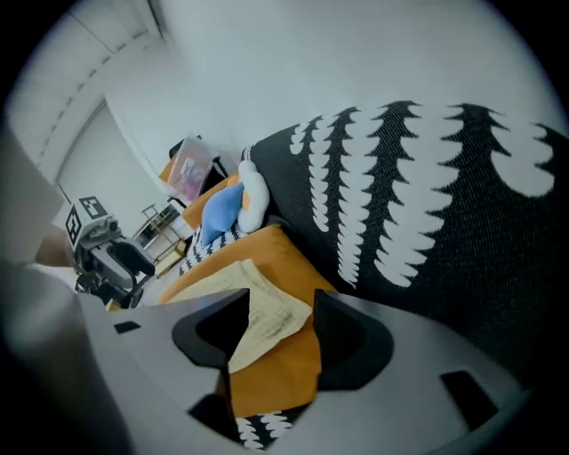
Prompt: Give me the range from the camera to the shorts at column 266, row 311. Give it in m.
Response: 0.144 metres

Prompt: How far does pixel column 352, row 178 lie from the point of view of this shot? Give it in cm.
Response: 13.1 centimetres

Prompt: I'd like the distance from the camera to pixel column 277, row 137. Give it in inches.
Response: 11.8 inches

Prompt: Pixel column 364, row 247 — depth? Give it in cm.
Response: 14.4 centimetres

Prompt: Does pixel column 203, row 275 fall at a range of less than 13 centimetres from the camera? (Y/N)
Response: N

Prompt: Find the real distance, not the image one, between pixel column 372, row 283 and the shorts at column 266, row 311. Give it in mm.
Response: 141 millimetres

